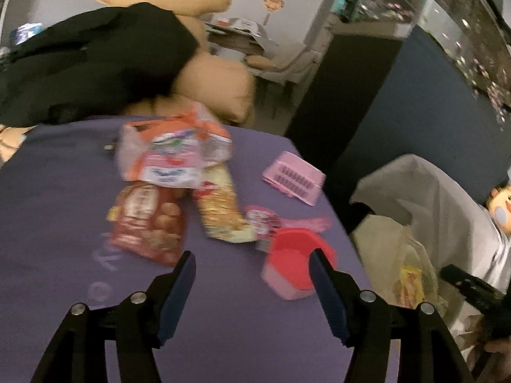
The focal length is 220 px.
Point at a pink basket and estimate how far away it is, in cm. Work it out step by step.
Location: (289, 173)
Opposite edges: (272, 163), (320, 193)
Span in the image = sqrt((320 - 272)^2 + (193 - 163)^2) = 57 px
Real span: about 7.7 cm
Distance = focal length * real span / span in the image = 220 * 7.7 / 57 = 29.7 cm
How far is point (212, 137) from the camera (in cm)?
25.9
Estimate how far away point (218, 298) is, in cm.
17.2
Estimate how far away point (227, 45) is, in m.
2.137
